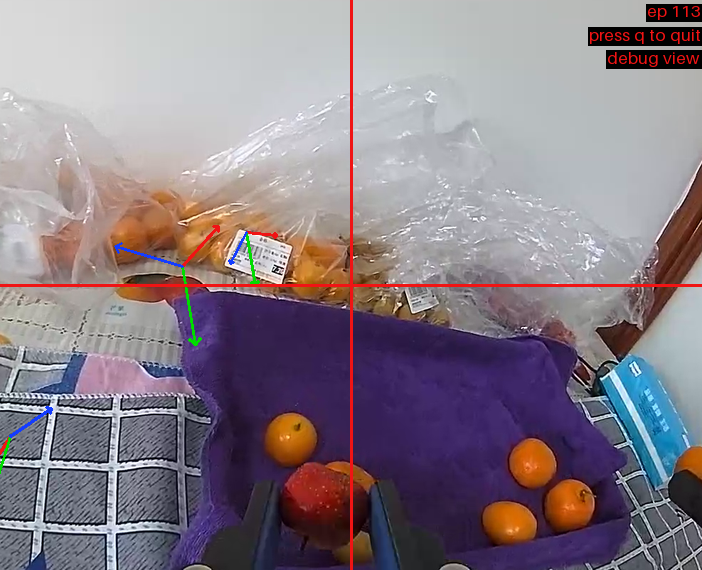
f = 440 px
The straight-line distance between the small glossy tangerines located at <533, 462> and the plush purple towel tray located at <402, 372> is 13.1 centimetres.
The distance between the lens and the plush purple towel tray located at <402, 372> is 35.8 centimetres.
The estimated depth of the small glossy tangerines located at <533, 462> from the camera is 29.4 centimetres.
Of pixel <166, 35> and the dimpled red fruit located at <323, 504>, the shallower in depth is the dimpled red fruit located at <323, 504>.
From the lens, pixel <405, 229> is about 42.7 centimetres away.
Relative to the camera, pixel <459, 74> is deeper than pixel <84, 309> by 13.8 centimetres.
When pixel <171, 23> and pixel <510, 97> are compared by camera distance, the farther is pixel <510, 97>.
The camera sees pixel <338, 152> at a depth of 38.9 centimetres.
